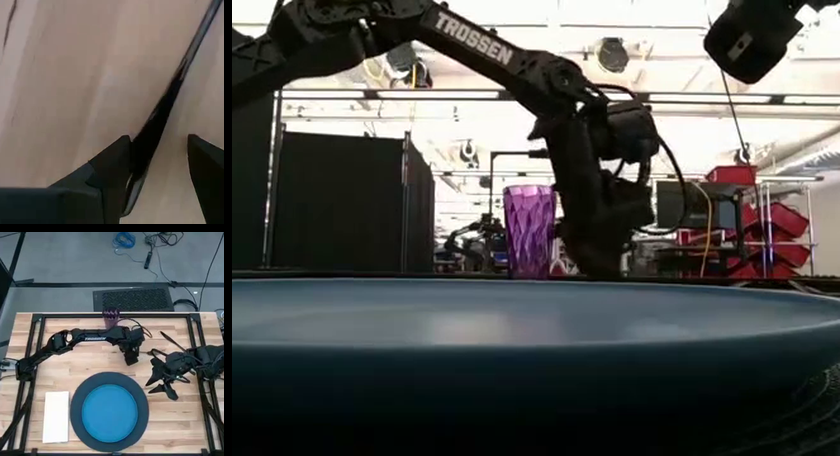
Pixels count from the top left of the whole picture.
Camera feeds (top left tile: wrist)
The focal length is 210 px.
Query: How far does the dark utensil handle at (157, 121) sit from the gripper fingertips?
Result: The gap is 0.017 m.
